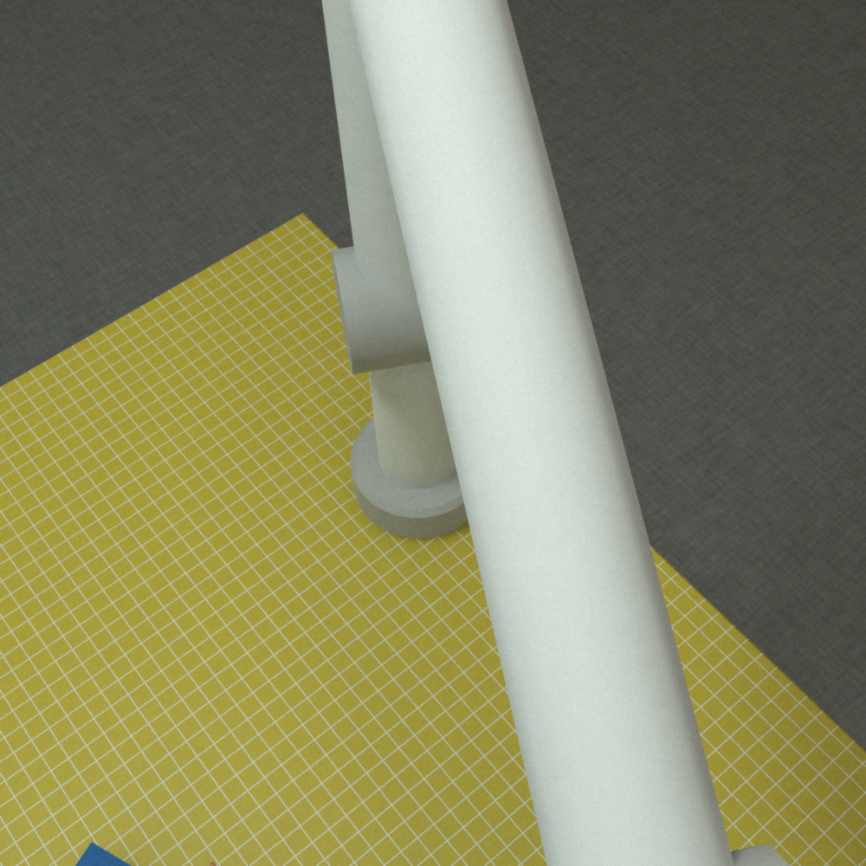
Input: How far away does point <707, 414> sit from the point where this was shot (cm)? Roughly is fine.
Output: 176 centimetres.
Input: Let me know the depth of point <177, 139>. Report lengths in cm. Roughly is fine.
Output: 213 centimetres.
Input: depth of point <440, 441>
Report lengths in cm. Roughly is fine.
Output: 71 centimetres.
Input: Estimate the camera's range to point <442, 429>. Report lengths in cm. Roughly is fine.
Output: 70 centimetres.
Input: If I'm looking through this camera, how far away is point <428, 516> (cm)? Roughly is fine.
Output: 74 centimetres.
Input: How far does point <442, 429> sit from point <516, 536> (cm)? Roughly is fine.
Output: 37 centimetres.
